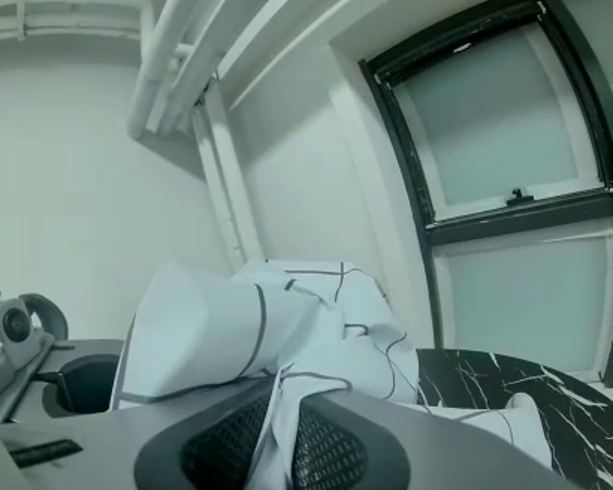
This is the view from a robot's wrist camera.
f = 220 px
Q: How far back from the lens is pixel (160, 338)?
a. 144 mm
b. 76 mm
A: b
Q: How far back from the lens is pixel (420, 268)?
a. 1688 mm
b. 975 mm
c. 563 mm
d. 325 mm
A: b
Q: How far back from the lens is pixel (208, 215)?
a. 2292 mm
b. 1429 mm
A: b
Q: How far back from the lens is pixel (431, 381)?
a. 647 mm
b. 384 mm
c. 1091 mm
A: b
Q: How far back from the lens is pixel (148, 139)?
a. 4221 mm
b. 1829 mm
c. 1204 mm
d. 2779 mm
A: c
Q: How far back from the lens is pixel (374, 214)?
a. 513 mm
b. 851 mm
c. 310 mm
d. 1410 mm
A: b
